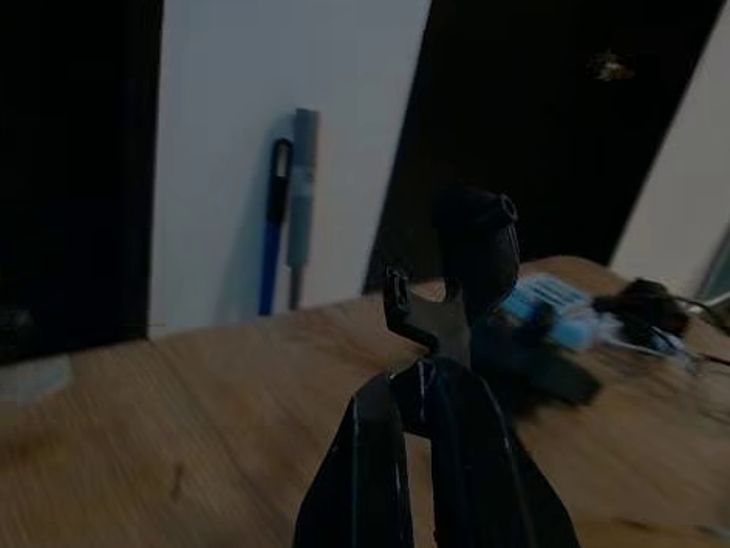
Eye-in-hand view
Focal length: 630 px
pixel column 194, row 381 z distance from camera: 33.3 centimeters
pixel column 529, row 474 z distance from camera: 7.9 centimeters
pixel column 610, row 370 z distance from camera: 44.1 centimeters
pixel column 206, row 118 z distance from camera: 68.6 centimeters
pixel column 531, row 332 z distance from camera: 35.2 centimeters
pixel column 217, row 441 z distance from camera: 29.6 centimeters
